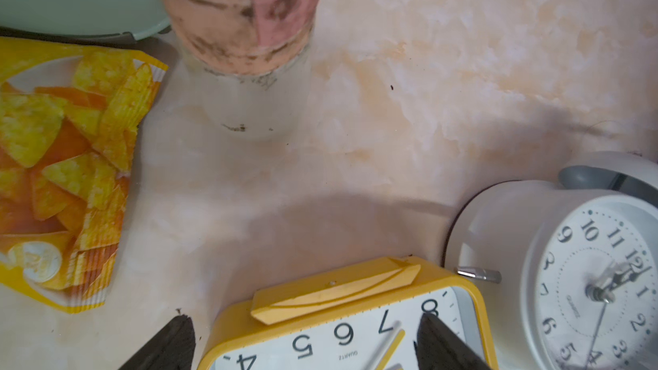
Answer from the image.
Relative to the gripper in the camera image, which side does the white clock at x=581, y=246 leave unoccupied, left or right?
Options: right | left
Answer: left
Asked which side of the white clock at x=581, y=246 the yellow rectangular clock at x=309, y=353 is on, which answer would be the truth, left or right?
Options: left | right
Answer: left
